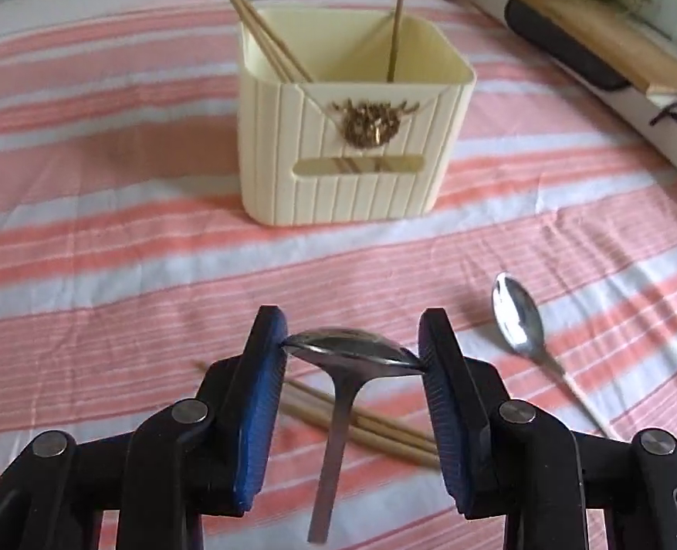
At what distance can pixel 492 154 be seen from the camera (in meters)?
0.45

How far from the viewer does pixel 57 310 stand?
0.29 m

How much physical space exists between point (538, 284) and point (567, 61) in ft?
1.43

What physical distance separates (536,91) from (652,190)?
0.21 metres

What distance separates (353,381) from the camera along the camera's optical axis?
0.407 feet

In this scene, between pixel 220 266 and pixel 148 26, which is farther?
pixel 148 26

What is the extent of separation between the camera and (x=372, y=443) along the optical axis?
0.27 metres

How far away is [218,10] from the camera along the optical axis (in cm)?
58.9

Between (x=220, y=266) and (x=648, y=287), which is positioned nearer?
(x=220, y=266)

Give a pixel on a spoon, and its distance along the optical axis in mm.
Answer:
(346, 363), 122 mm

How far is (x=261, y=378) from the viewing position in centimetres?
9.7

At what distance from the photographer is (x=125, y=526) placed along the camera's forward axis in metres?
0.06

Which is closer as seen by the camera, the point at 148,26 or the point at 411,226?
the point at 411,226

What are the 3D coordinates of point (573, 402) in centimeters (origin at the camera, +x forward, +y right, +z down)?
(29.7, 16.1, 9.4)

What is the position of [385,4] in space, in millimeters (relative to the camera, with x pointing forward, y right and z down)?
(679, 76, -433)

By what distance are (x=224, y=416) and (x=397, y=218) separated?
314mm

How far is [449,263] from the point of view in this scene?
0.36m

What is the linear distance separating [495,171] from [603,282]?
0.15 meters
